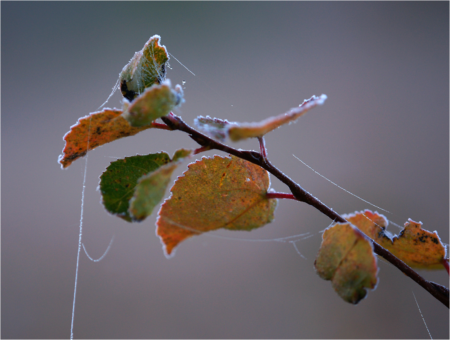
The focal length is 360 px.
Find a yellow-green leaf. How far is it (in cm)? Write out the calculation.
Pixel: (215, 200)
Edges: (156, 223), (268, 180)
Apparent size = sqrt((268 - 156)**2 + (223 - 180)**2) = 120 px
Actual size ~ 3.4 cm
Distance from the camera = focal length * actual size / apparent size = 360 * 3.4 / 120 = 10.2 cm
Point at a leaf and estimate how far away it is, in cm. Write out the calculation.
Pixel: (254, 127)
Edges: (202, 131), (326, 98)
Apparent size = sqrt((326 - 202)**2 + (131 - 98)**2) = 128 px
Actual size ~ 2.7 cm
Distance from the camera = focal length * actual size / apparent size = 360 * 2.7 / 128 = 7.6 cm
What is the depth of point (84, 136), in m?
0.092
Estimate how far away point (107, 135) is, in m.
0.091
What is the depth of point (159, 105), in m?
0.075
